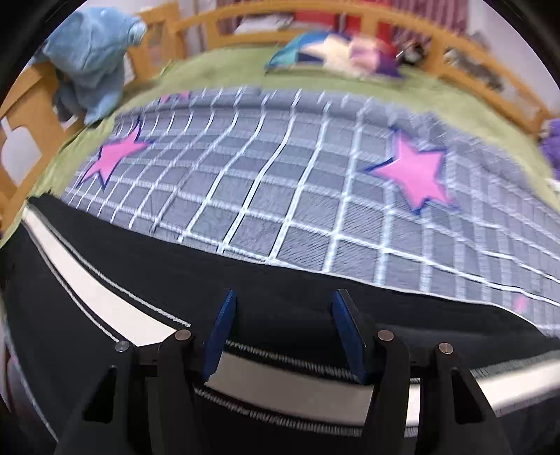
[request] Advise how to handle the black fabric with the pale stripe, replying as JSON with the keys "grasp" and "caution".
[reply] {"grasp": "pinch a raised fold or edge of the fabric between the fingertips", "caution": "lift slowly so it does not snag or drag the bedding beneath it"}
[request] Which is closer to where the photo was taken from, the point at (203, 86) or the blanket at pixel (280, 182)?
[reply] The blanket at pixel (280, 182).
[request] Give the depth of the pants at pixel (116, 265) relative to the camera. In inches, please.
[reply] Roughly 6.2 inches.
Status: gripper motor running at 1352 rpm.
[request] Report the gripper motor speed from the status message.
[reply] The gripper motor is running at 1352 rpm.
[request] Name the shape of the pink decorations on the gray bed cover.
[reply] Stars
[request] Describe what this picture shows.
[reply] A gripper with two blue-tipped fingers is over black fabric with a pale stripe, lying on a bed with a gray quilted cover with pink stars, with a wooden bed frame behind.
